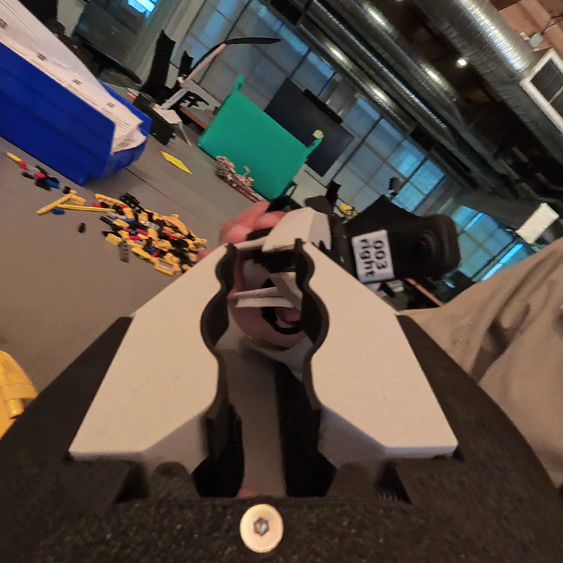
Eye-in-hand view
(1) Out of the white tag located at column 372, row 256 and pixel column 7, row 160, which one is the farther away?
Solution: pixel column 7, row 160
(2) Depth of the table located at column 36, row 281 from the viewer?
Solution: roughly 29.3 cm
(3) For this image, determine the depth of pixel column 163, row 445.
Solution: roughly 6.4 cm
(4) Work out how far the white tag located at column 372, row 256 is from the table located at column 36, row 281.
Solution: roughly 27.9 cm
(5) Going by depth from the camera, is pixel column 534, row 29 the nearer one relative to pixel column 530, row 357?
Solution: no
(6) the depth at pixel column 521, row 426?
Solution: roughly 31.2 cm
(7) Pixel column 560, row 413 — depth?
Solution: roughly 29.9 cm
